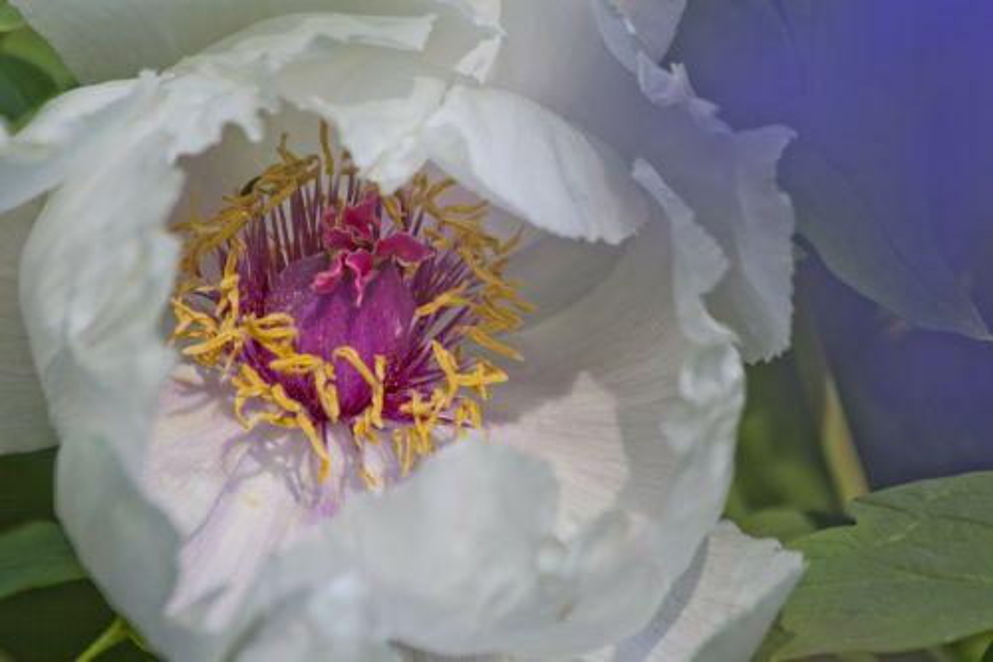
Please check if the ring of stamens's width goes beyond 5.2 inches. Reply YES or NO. NO.
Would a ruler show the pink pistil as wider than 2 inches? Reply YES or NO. NO.
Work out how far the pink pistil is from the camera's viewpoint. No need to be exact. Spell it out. Twenty inches.
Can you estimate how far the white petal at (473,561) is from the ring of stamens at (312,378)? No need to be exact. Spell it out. Three inches.
